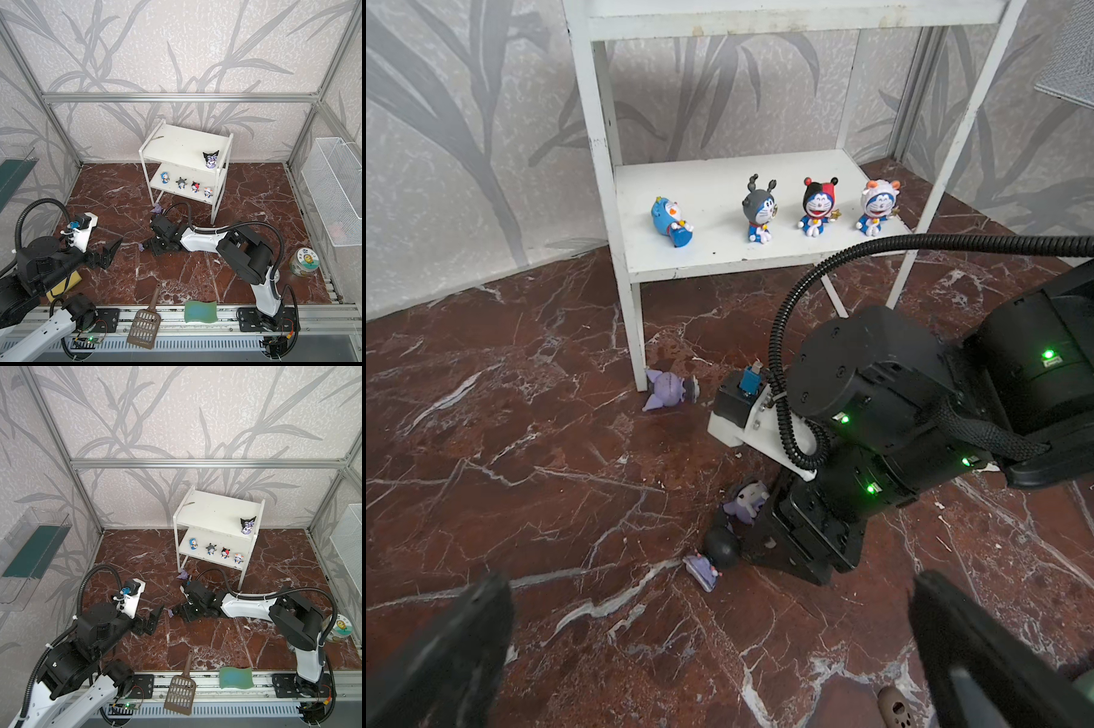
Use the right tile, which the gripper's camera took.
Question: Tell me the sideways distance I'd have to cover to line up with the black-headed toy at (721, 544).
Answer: right: 11 millimetres

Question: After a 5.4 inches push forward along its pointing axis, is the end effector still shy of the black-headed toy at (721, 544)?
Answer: yes

